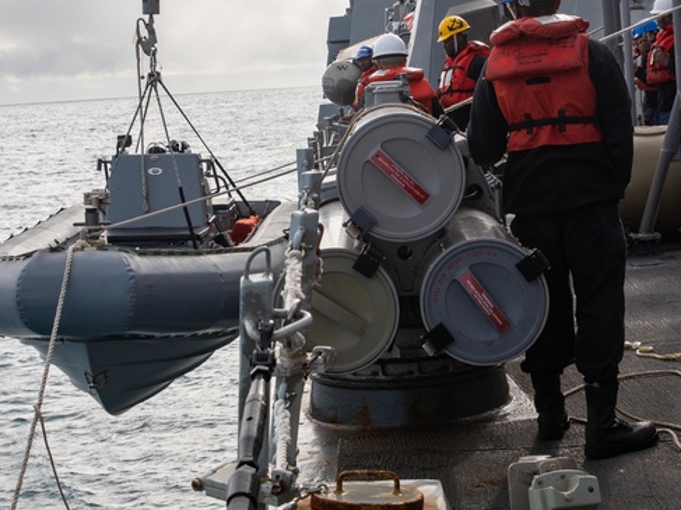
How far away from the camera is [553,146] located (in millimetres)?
3924

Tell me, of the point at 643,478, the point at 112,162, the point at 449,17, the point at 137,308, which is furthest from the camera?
the point at 112,162

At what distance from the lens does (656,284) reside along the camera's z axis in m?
6.67

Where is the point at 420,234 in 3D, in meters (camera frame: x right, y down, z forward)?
(0.28, -0.07, 4.15)

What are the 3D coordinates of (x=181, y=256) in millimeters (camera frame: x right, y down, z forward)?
(-1028, 5, 7767)

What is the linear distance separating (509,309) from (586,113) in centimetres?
73

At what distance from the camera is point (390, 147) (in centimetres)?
415

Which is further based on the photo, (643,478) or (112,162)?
(112,162)

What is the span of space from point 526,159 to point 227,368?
33.6ft

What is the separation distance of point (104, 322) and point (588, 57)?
4444 millimetres

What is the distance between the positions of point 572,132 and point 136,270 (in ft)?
13.8

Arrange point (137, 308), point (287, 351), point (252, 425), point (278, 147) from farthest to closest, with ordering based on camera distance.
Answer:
point (278, 147), point (137, 308), point (287, 351), point (252, 425)

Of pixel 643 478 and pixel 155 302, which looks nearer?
pixel 643 478

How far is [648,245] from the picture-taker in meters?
7.60

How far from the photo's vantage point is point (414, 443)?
422 cm

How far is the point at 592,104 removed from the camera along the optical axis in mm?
3903

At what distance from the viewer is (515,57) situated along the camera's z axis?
3938 mm

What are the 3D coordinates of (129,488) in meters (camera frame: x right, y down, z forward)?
(-1.69, 1.88, 9.77)

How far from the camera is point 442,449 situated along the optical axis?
414cm

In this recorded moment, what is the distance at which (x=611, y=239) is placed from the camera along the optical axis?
12.9 ft

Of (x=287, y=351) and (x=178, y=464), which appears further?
(x=178, y=464)

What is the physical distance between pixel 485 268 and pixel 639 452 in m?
0.81

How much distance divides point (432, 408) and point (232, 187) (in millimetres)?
4750
